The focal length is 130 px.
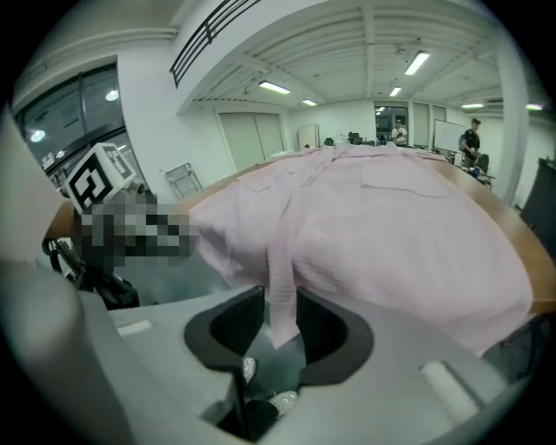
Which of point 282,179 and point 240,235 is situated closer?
point 240,235

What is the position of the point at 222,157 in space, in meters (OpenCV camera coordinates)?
(-1.644, -1.886, 3.417)

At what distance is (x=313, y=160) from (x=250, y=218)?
34.9 centimetres

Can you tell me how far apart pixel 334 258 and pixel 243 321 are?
83 mm

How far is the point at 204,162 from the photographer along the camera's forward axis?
299.8 centimetres

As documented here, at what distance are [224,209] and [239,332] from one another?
0.621ft

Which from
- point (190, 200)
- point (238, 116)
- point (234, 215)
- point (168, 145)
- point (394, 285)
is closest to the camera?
point (394, 285)

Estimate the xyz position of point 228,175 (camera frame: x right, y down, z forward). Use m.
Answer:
(-1.546, -1.429, 3.680)

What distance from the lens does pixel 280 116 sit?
5.175 meters

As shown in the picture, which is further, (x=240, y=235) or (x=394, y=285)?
(x=240, y=235)

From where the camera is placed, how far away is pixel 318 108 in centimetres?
482.5

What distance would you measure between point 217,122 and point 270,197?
14.211 ft

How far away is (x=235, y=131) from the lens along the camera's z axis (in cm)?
371.3

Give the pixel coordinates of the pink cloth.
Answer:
(282, 287)

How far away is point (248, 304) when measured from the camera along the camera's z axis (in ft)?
0.265

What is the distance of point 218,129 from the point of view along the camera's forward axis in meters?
3.091

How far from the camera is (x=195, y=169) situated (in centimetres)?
284.9

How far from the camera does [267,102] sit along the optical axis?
4.126 metres
